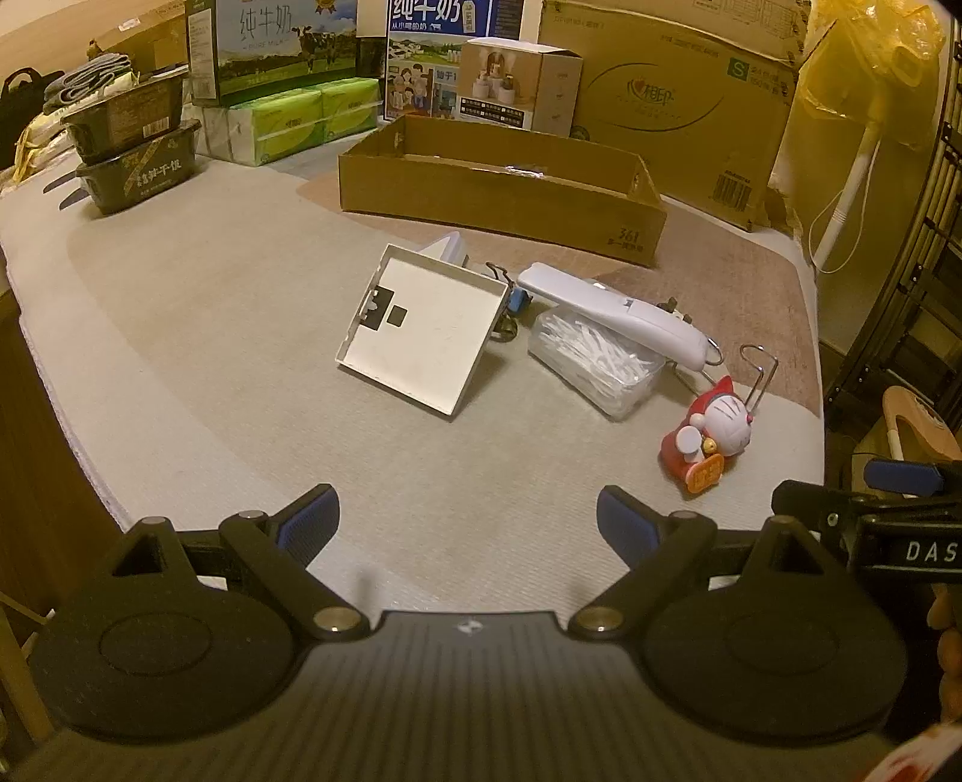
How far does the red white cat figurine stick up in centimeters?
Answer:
4
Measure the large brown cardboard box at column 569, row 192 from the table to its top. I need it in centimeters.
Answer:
7
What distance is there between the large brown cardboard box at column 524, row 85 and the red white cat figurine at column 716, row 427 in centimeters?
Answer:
50
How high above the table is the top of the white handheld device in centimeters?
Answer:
5
